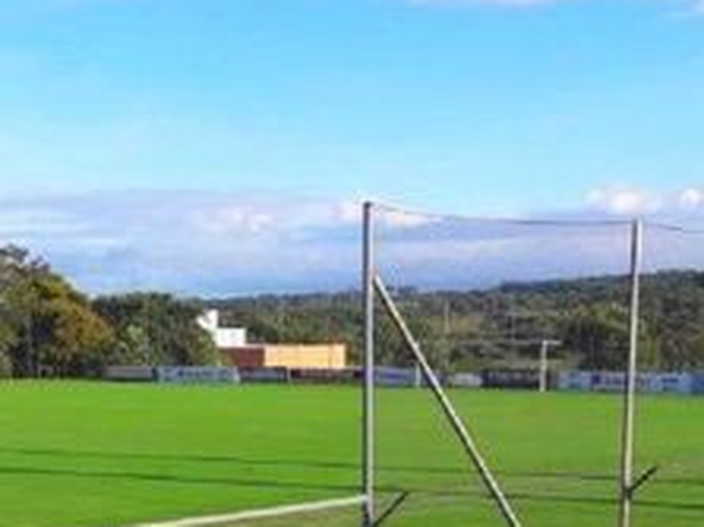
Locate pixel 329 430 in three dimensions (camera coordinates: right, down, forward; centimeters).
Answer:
(-70, 519, 4520)

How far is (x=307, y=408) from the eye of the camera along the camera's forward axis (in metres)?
56.8

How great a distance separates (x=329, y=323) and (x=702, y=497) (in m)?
9.99

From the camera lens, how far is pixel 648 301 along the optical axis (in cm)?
1704

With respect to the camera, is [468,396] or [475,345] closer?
[475,345]

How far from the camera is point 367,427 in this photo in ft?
31.8

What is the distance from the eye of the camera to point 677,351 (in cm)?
2425

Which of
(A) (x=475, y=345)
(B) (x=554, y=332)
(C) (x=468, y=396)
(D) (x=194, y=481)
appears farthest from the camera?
(C) (x=468, y=396)

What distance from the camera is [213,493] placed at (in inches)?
1099

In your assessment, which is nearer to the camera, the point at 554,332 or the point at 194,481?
the point at 554,332

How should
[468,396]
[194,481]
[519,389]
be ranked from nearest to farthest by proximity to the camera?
[194,481]
[468,396]
[519,389]

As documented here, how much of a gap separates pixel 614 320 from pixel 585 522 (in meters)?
8.06

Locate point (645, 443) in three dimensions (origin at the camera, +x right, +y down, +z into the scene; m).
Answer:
(7.52, 4.71, 39.00)

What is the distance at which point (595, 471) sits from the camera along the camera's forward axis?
32.5m

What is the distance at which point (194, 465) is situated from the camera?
33.4 metres

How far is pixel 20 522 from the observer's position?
23.3 m

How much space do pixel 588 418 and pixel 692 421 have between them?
3.35 meters

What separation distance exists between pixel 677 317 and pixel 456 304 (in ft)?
25.6

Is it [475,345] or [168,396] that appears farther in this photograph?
[168,396]

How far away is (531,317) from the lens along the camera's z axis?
1468cm

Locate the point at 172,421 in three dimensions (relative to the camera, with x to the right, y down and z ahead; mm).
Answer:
(-6043, 5322, 48512)

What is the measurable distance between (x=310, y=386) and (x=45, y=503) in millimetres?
49662

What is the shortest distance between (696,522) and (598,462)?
10.3 metres
